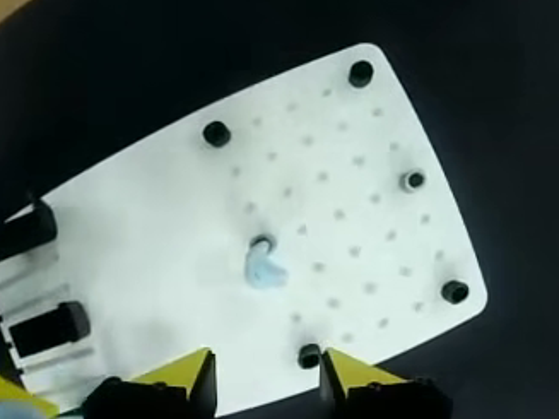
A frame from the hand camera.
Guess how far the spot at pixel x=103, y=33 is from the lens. 20.3cm
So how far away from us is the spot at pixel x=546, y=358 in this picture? 16.6cm
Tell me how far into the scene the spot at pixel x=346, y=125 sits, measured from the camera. 18.1cm
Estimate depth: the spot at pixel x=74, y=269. 18.7cm
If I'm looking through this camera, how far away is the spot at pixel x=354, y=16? 19.0cm
